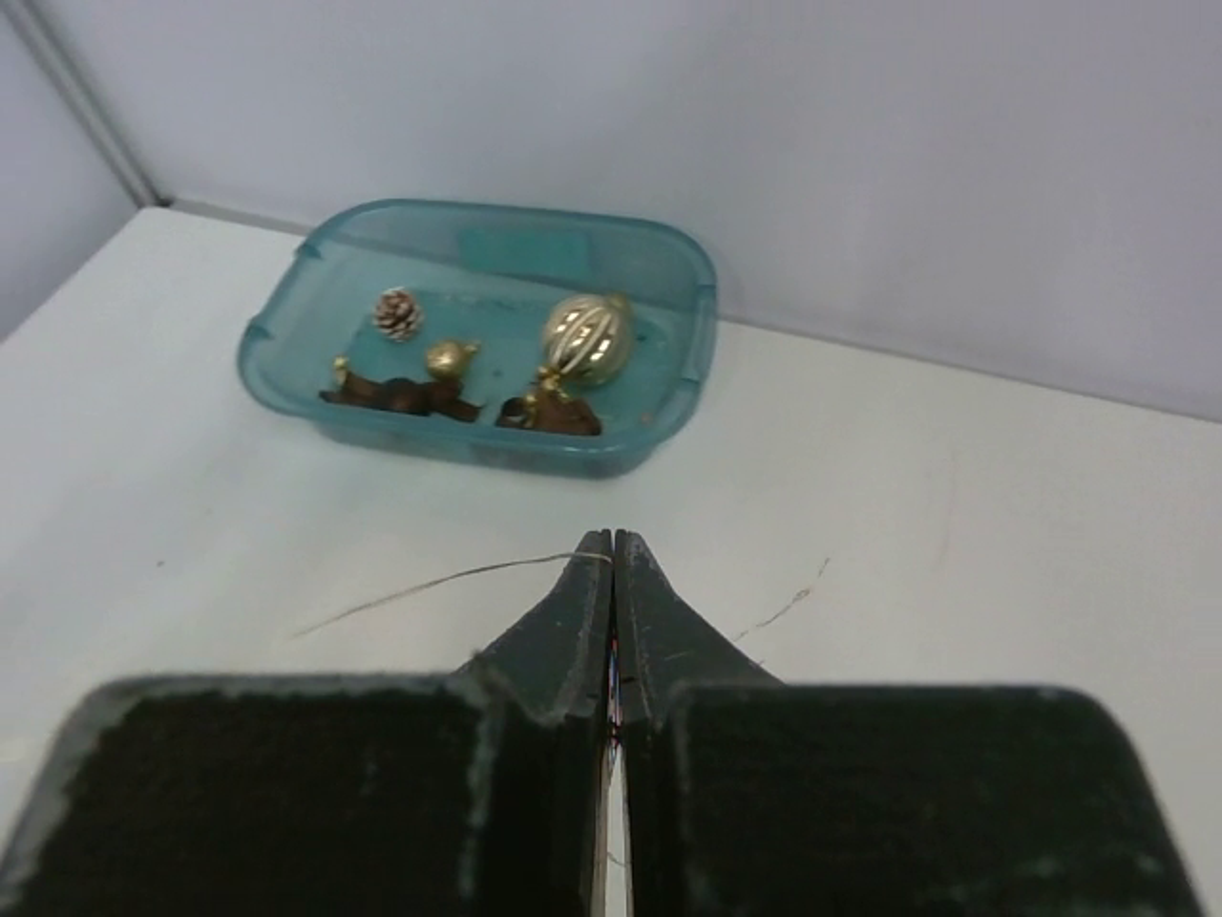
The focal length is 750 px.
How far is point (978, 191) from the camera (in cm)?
53.4
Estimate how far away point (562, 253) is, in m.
0.68
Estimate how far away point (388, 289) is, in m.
0.73
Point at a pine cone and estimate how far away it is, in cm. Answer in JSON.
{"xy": [396, 316], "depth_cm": 67.0}
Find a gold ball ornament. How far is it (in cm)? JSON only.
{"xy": [587, 333], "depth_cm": 60.3}
